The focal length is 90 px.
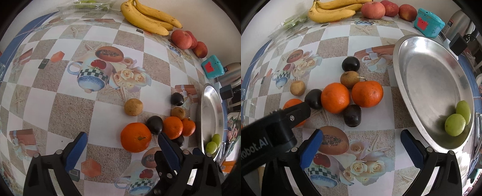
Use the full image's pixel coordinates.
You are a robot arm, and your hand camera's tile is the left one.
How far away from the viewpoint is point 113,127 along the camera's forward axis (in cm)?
12.8

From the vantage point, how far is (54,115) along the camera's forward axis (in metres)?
0.110

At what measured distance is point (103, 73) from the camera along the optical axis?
140mm

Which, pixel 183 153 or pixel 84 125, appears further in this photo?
pixel 84 125

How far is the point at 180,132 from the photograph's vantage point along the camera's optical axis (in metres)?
0.119

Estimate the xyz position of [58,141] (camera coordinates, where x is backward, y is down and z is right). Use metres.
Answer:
(-0.104, 0.051, -0.093)

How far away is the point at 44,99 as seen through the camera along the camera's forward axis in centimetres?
11.0

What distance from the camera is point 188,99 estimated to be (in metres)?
0.176

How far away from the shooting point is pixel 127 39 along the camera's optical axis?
167mm

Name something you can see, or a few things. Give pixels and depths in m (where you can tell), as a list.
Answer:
- lone orange [135,137]: 0.100 m
- clear plastic bag [88,4]
- worktop [63,105]: 0.117 m

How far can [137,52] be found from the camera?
0.165 metres

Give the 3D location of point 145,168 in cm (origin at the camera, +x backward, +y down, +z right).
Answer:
(-12.3, 10.3, 3.8)

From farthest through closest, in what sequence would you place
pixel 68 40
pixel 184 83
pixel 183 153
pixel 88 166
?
1. pixel 184 83
2. pixel 68 40
3. pixel 88 166
4. pixel 183 153

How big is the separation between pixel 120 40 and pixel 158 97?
141mm

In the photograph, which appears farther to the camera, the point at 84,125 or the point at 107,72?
the point at 107,72

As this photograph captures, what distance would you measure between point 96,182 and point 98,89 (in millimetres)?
144

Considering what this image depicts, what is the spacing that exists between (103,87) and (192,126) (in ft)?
0.539

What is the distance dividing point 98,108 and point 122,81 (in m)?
0.057
